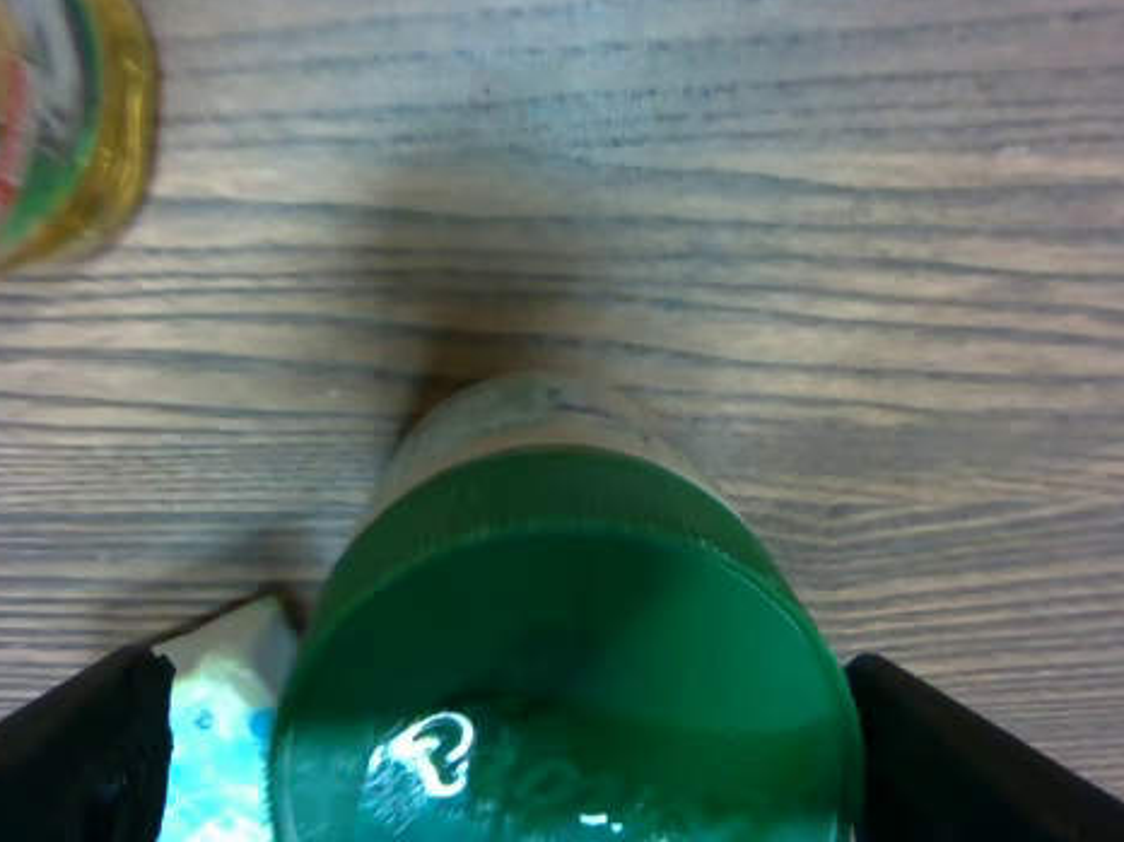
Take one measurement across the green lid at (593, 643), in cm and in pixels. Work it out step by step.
Actual size ≈ 5.1 cm
Edges: (306, 645), (822, 642)
Size in pixels = √((822 − 306)² + (645 − 642)²) = 516 px
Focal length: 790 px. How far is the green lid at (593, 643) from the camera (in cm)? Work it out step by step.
Depth = focal length × actual size ÷ size in pixels = 790 × 5.1 ÷ 516 = 7.8 cm
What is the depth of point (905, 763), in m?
0.079
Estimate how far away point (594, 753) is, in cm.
7.6
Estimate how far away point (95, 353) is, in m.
0.157
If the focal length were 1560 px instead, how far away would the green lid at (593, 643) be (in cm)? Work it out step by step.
Depth = focal length × actual size ÷ size in pixels = 1560 × 5.1 ÷ 516 = 15.4 cm
